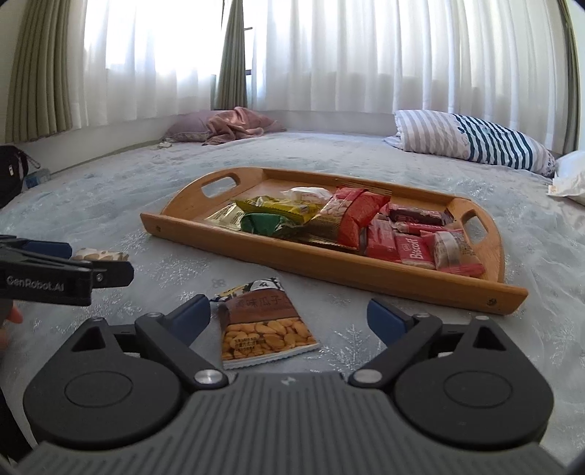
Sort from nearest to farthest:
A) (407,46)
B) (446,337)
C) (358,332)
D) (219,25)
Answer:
(446,337), (358,332), (407,46), (219,25)

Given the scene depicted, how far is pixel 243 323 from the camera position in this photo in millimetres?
148

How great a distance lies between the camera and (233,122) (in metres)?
1.28

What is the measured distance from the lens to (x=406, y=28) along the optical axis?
3.834ft

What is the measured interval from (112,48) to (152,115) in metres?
0.42

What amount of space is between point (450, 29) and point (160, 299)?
1831 millimetres

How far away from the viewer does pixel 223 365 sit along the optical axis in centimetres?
13.1

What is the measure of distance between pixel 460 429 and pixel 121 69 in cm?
137.6

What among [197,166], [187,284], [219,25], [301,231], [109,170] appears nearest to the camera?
[187,284]

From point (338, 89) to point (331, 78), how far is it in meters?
0.09

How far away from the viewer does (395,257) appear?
0.21m

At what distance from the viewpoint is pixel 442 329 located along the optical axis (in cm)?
7.9

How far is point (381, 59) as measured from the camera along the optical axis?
1329 millimetres

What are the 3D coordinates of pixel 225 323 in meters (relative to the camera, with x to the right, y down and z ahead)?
(-0.038, 0.053, 0.152)

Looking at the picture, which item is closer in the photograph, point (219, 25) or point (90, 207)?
point (90, 207)

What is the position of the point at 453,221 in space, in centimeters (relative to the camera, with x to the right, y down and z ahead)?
(18.9, -1.3, 27.3)

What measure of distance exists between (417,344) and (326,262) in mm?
133

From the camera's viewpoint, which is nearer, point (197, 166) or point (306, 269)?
point (306, 269)

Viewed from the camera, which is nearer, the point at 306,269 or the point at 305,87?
the point at 306,269

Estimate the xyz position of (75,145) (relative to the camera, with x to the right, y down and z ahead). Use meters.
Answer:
(-0.874, -0.355, 0.815)

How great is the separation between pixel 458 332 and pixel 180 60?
160.2 centimetres

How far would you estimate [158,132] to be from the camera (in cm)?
126.1

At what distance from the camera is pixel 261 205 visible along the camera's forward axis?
0.906 feet
